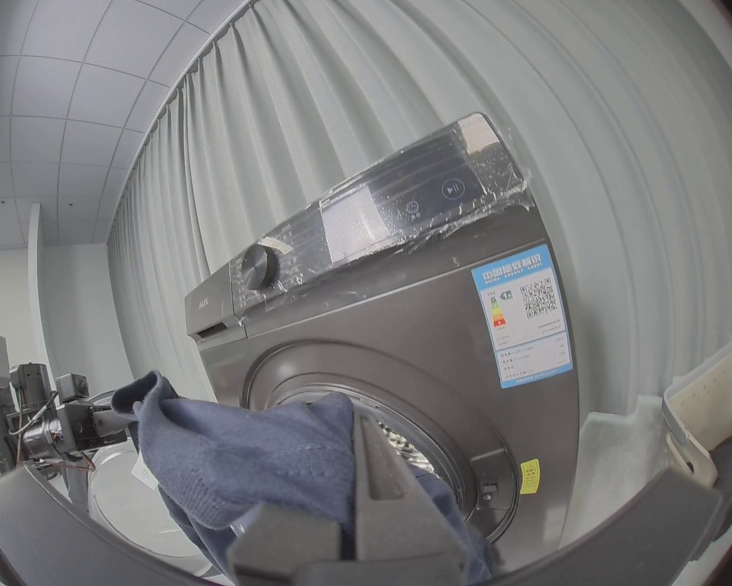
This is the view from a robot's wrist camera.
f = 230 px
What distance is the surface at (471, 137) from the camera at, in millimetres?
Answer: It's 167 millimetres away.
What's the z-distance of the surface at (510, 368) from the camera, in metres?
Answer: 0.184 metres.
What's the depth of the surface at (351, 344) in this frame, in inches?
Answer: 9.7 inches or so.
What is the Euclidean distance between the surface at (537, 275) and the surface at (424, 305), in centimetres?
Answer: Just about 9.8 centimetres.
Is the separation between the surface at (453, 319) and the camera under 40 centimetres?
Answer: Yes
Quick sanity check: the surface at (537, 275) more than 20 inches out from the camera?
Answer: No
